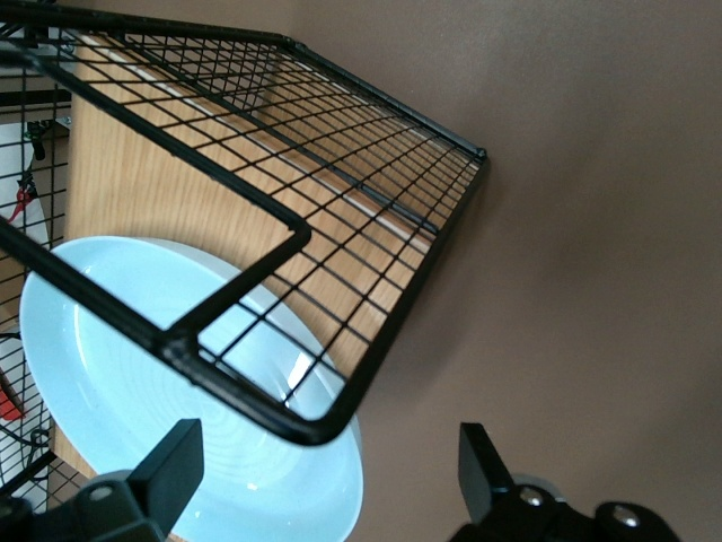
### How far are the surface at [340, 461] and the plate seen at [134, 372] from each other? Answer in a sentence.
A straight line from the surface at [340, 461] to the plate seen at [134, 372] would be 0.117 m long.

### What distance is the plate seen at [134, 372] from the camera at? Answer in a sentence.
The range from the camera to the plate seen at [134, 372] is 0.223 m.

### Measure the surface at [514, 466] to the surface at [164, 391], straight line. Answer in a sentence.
distance from the surface at [514, 466] to the surface at [164, 391] is roughly 0.301 m

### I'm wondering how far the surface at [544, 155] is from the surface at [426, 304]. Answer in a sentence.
The distance separating the surface at [426, 304] and the surface at [544, 155] is roughly 0.136 m.

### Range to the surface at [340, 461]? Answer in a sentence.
The surface at [340, 461] is at a depth of 0.192 m.

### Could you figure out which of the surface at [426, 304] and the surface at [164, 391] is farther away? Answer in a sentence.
For the surface at [426, 304] versus the surface at [164, 391], the deeper object is the surface at [426, 304].

